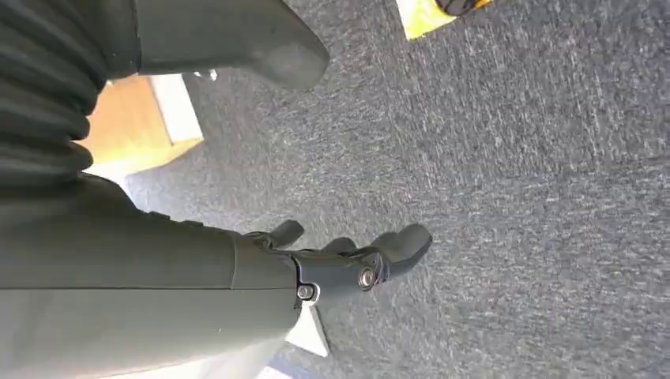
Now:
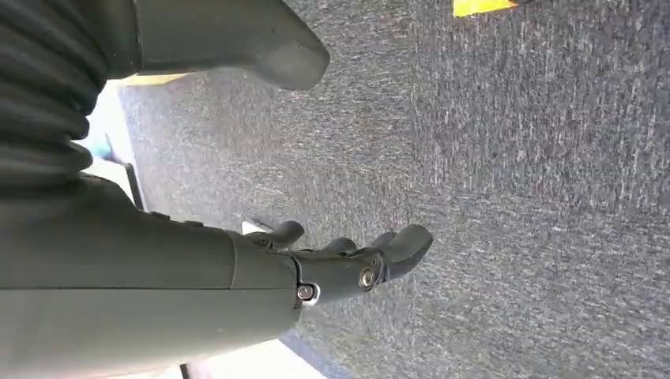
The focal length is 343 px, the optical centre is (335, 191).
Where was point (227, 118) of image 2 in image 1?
[229, 179]
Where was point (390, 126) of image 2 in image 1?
[378, 147]
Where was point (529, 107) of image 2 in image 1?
[492, 97]
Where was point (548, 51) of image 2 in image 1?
[493, 47]
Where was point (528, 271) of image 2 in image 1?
[538, 247]
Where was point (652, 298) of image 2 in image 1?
[656, 241]
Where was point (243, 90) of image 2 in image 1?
[240, 150]
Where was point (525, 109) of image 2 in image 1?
[489, 100]
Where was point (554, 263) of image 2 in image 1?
[558, 233]
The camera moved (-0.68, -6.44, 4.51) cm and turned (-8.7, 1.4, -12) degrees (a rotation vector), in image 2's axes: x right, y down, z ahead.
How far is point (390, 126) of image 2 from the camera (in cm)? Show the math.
Match in image 1: (378, 147)
Lens distortion: small
Without the rotation = (378, 147) rotated by (8.7, -1.4, 12) degrees = (385, 103)
Parallax in y = 103 - 126 = -23 px
Pixels from centre = 103 - 191 = -88 px
Depth = (focal length × move down - pixels from centre × move ahead) / parallax = (343 × (-6.44) - (-88) × 4.51) / (-23) = (-2208.92 - (-396.88)) / (-23) = -1812.04 / (-23) = 78.8 cm
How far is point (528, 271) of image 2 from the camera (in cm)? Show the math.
Match in image 1: (538, 247)
Lens distortion: small
Without the rotation = (538, 247) rotated by (8.7, -1.4, 12) degrees = (513, 233)
Parallax in y = 233 - 271 = -38 px
Pixels from centre = 233 - 191 = 42 px
Depth = (focal length × move down - pixels from centre × move ahead) / parallax = (343 × (-6.44) - 42 × 4.51) / (-38) = (-2208.92 - 189.42) / (-38) = -2398.34 / (-38) = 63.1 cm
